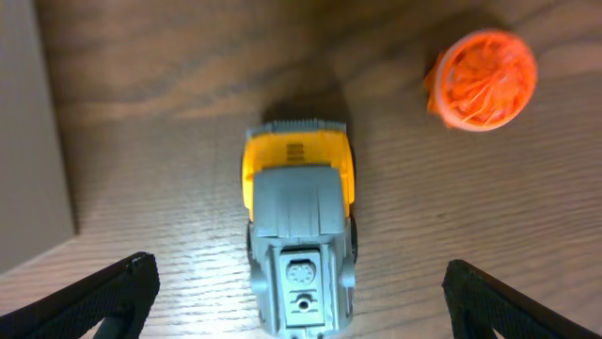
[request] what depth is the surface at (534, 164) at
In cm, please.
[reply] about 19 centimetres
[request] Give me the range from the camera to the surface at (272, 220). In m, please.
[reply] about 0.13 metres
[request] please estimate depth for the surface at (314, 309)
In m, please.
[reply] about 0.14 metres
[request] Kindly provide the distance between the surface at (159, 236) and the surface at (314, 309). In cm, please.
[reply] about 12 centimetres
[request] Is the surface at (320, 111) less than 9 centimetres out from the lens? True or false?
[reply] false
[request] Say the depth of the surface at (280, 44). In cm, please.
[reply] about 18 centimetres
